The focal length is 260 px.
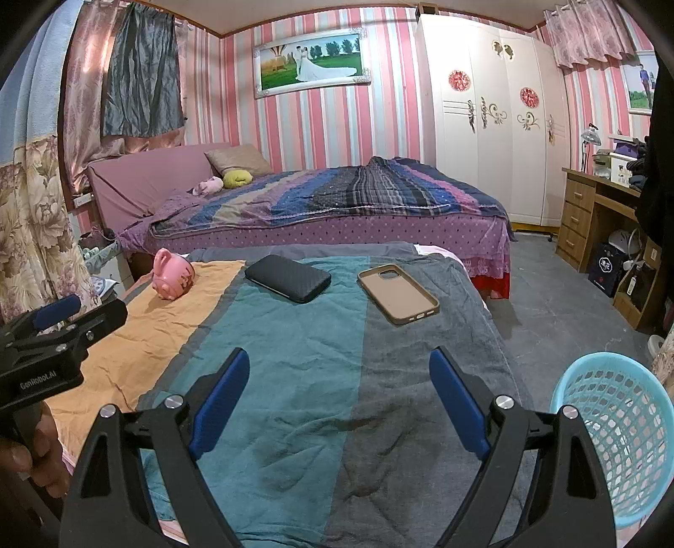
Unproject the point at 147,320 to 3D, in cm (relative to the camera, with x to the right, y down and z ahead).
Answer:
(-33.2, 7.6, 36.0)

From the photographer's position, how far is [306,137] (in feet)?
8.476

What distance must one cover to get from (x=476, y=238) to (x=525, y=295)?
0.629m

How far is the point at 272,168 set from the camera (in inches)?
109.04

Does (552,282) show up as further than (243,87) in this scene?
No

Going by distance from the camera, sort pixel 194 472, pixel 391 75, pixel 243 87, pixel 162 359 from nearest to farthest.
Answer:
pixel 194 472 → pixel 162 359 → pixel 391 75 → pixel 243 87

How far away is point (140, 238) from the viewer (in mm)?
1132

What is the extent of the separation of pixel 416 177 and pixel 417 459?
4.950 feet

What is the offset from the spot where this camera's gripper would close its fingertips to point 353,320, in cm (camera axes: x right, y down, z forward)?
(1.9, 2.1, 21.0)

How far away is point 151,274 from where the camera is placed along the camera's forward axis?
1.713 ft

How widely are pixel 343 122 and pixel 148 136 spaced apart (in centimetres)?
195.0

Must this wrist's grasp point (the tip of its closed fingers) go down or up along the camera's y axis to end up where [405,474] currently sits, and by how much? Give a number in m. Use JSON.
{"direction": "down", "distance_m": 0.118}

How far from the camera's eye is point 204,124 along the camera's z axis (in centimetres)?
220.2

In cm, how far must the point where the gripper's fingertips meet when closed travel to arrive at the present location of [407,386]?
14.3

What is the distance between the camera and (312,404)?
0.751 ft

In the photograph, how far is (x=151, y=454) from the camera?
0.155 metres

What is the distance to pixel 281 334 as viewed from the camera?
0.329 metres

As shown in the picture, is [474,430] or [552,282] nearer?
[474,430]

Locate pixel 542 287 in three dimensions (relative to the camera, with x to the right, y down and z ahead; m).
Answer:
(1.231, 0.061, 1.201)

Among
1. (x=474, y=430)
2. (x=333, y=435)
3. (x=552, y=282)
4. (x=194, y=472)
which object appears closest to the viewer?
(x=194, y=472)

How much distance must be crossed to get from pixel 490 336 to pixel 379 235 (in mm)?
724

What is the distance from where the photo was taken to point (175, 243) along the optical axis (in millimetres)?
1104

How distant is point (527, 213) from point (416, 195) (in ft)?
6.131

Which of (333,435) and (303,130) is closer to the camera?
(333,435)

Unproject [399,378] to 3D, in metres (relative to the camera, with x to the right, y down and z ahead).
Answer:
(0.063, 0.104, 0.247)

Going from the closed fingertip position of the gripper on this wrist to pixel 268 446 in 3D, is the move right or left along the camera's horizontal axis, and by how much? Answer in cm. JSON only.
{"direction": "left", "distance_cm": 6.1}

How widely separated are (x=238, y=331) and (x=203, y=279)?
0.662ft
